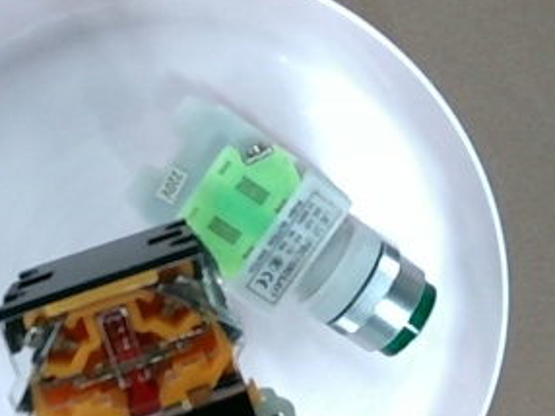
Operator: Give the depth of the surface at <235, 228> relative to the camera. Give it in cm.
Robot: I'd say 18.1 cm.
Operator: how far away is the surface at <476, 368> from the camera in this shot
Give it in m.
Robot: 0.207 m.
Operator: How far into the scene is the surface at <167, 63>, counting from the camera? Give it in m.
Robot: That's 0.202 m.
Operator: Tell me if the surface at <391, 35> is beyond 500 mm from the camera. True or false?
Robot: False
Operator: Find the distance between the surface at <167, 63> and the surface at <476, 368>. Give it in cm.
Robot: About 11.8 cm, straight-line.
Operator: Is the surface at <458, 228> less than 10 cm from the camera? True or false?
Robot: False
